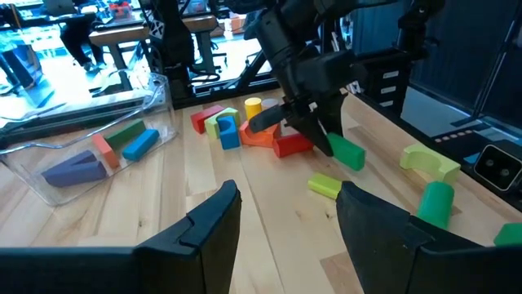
> fingertips to the light green block at <421, 158> under 20 cm? Reply YES or NO.
NO
> How far should the end effector advance along its axis to be level with the blue block at <139, 147>?
Still 32.5 cm.
> Sideways move to line up with the blue block at <139, 147>, please.
Maybe 22.3 cm left.
